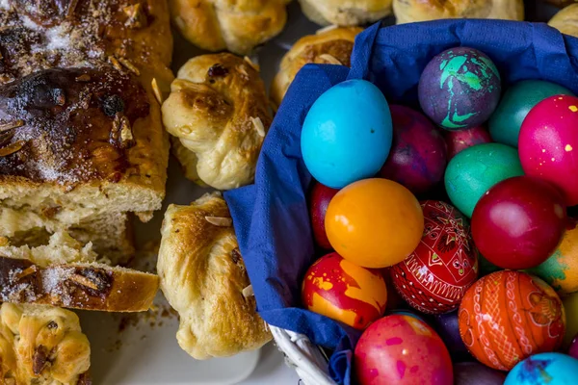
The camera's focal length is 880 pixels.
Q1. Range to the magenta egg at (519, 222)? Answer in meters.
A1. It's about 0.427m away.

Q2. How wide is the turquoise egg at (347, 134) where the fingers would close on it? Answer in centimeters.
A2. Maybe 4.6cm.

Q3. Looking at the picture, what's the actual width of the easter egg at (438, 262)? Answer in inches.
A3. That'd be about 1.4in.

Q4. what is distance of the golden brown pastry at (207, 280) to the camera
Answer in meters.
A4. It's 0.505m away.

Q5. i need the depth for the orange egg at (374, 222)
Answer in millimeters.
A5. About 437mm from the camera.

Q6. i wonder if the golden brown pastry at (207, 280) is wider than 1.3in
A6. yes

